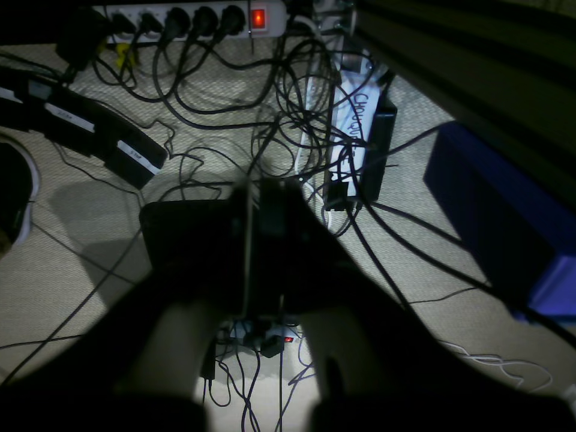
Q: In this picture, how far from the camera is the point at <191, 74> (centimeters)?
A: 62.0 cm.
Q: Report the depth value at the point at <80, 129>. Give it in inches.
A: 24.0 in.
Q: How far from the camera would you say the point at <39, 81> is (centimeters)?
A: 56.9 cm.
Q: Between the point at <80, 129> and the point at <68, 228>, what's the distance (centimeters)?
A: 33.7 cm.
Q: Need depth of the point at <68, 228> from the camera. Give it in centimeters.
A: 81.9 cm.
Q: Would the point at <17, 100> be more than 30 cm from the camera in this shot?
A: Yes.
